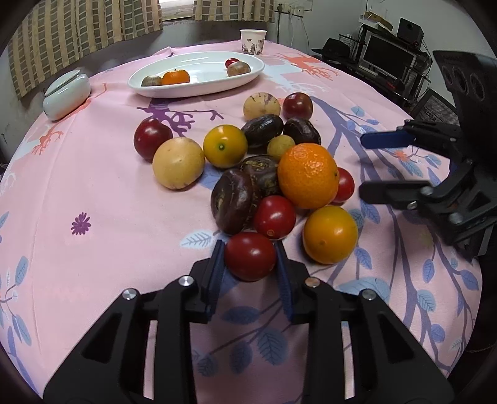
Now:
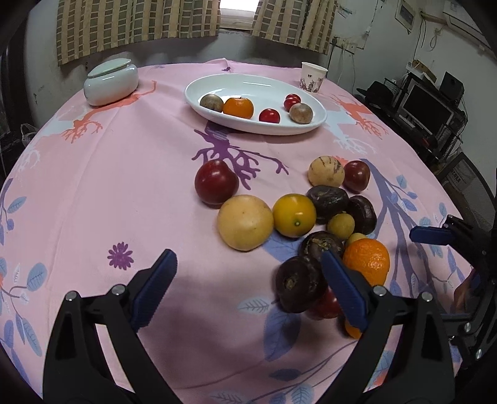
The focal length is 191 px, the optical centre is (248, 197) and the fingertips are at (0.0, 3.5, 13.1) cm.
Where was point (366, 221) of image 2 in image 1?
[305, 137]
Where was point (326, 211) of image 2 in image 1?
[259, 135]
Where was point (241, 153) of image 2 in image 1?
[177, 113]
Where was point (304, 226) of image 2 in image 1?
[231, 149]
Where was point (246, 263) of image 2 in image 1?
[184, 200]
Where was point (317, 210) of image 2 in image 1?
[247, 136]
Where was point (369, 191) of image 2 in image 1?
[318, 122]
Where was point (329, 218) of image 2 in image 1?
[267, 144]
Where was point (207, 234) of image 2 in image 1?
[148, 184]
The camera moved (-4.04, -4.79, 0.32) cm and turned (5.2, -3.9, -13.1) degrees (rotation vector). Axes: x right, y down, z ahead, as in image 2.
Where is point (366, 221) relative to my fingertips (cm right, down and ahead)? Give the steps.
Same point in image 1: (305, 137)
Lens distortion: too large to triangulate
Depth ≈ 15.6 cm
Right of the camera ≈ 11.2 cm
Down from the camera ≈ 2.3 cm
From the fingertips = (right, down, depth) - fingertips = (11.2, 2.3, 15.6) - (0.0, 3.5, 13.1) = (11.2, -1.2, 2.5) cm
If I closed now, would that point be between the fingertips? no
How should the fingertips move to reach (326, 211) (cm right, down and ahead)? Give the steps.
Same point in image 1: (259, 135)
Lens distortion: small
Corrected for the turn = (259, 135) rotated by (-5.2, 3.9, 13.1) degrees = (283, 159)
Parallax in y = 159 - 211 = -52 px
Pixels from centre = 159 - 197 = -38 px
Depth = (focal length × move down - pixels from centre × move ahead) / parallax = (191 × (-4.79) - (-38) × 0.32) / (-52) = (-914.89 - (-12.16)) / (-52) = -902.73 / (-52) = 17.4 cm
Right of the camera ≈ 7.6 cm
Down from the camera ≈ 1.3 cm
From the fingertips = (right, down, depth) - fingertips = (7.6, 1.3, 17.4) - (0.0, 3.5, 13.1) = (7.6, -2.2, 4.3) cm
If I closed now, would that point be between the fingertips? no
